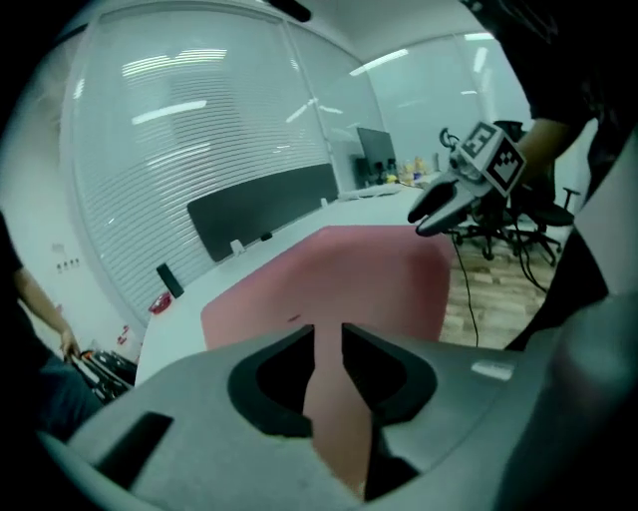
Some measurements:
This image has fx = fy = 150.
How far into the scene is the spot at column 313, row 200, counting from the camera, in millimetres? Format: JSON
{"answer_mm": 787}
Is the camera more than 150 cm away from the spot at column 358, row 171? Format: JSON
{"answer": false}
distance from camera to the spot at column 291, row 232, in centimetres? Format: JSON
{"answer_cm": 59.4}
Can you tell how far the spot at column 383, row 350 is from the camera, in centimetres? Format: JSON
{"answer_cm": 6.8}
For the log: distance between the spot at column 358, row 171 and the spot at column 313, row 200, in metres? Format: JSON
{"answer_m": 0.609}
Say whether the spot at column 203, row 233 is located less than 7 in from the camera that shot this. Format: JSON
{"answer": false}
